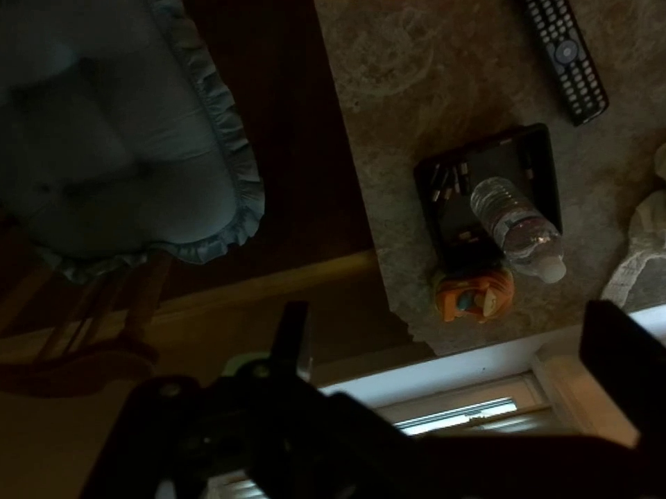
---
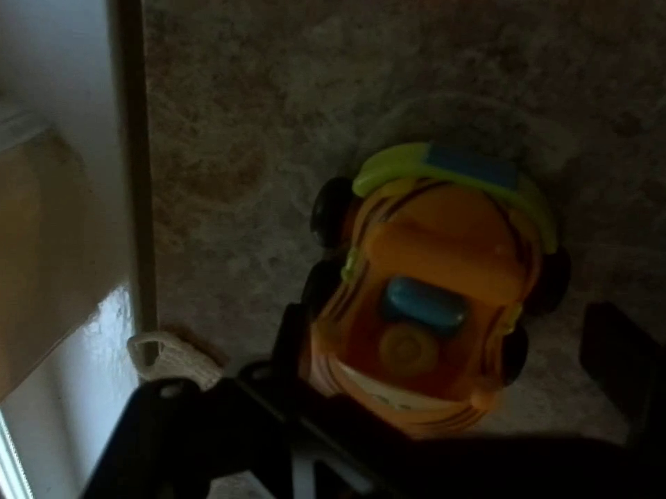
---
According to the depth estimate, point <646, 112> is 0.165 m from the camera.
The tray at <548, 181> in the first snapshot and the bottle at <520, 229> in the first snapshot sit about 0.138 m from each other.
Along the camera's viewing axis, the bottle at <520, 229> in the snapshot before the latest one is 0.561 m out.
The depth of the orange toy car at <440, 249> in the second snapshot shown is 0.150 m.
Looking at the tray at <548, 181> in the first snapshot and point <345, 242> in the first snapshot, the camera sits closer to the tray at <548, 181> in the first snapshot.
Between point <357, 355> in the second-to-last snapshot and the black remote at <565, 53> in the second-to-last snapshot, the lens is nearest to the black remote at <565, 53> in the second-to-last snapshot.
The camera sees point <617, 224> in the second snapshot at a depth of 0.188 m.
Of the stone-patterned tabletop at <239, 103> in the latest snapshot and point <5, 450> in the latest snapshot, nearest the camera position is the stone-patterned tabletop at <239, 103> in the latest snapshot.
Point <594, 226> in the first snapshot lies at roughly 0.732 m from the camera.
